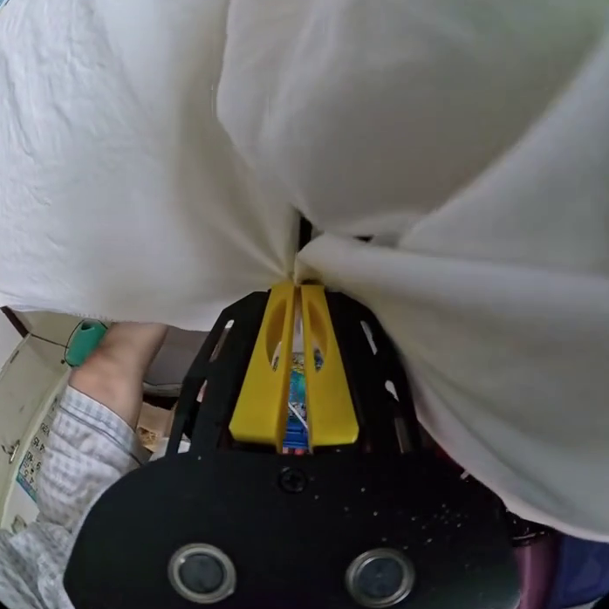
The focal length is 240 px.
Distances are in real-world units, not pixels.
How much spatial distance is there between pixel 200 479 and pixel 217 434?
0.048ft

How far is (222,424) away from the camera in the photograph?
61 millimetres

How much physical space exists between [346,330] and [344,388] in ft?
0.080

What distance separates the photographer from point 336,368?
78 millimetres

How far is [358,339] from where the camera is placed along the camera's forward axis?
87mm

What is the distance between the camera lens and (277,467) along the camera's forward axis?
0.048 metres

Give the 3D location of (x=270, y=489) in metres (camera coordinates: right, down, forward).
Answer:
(-0.007, 0.040, 0.044)

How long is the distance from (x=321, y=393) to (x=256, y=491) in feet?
0.114

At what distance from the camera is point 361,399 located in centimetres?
6.9

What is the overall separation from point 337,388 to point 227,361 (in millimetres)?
37

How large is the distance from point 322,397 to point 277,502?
1.31 inches

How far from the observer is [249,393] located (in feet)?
0.229

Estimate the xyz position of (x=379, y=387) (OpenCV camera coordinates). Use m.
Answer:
(0.023, 0.026, 0.072)

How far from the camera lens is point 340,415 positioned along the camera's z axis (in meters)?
0.066

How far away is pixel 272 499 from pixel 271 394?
0.031 m

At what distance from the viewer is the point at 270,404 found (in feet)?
0.221

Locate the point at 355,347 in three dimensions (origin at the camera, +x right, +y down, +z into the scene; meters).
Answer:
(0.018, 0.015, 0.084)

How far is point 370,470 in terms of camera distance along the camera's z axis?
0.048 meters
